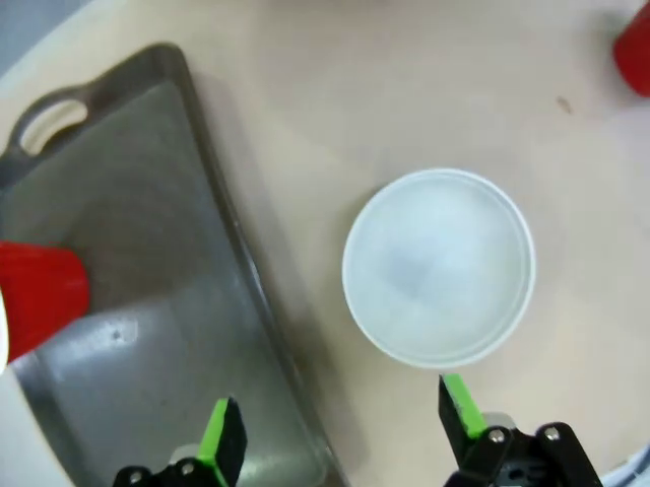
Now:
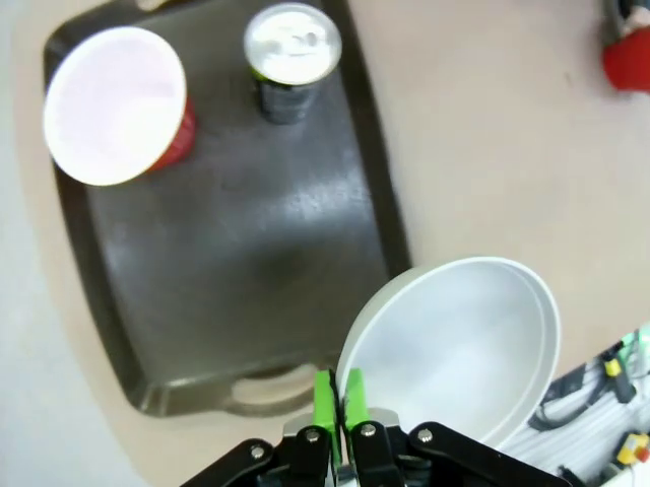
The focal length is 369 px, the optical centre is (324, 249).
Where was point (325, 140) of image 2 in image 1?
[206, 283]
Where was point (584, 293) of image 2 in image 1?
[604, 402]
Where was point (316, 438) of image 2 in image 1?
on the gripper
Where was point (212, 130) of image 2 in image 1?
[101, 282]
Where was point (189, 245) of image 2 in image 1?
[109, 392]
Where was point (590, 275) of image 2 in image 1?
[613, 378]
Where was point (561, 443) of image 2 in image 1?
out of view
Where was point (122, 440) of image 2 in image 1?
out of view
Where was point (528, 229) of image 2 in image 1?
[510, 348]
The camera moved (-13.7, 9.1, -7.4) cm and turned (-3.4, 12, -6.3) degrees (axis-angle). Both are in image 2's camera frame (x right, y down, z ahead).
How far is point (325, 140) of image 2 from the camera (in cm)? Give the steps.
Match in image 1: (206, 283)
Lens distortion: small
With the camera's turn undone = (206, 283) rotated by (3.4, -12, 6.3) degrees = (112, 244)
Parallax in x = 112 - 325 = -213 px
Pixels from centre = 112 - 324 = -212 px
Depth = (focal length · move right - pixels from centre · move ahead) / parallax = (369 · (-13.7) - (-212) · (-7.4)) / (-213) = (-5055.3 - 1568.8) / (-213) = -6624.1 / (-213) = 31.1 cm
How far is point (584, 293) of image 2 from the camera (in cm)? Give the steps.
Match in image 1: (604, 402)
Lens distortion: too large to triangulate
Depth by eye ≈ 36.7 cm
